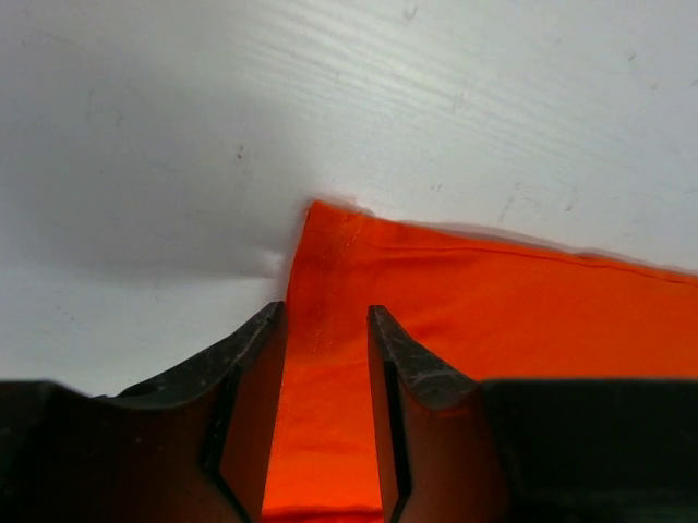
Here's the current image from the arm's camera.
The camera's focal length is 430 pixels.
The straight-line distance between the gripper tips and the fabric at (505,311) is 0.103 meters.
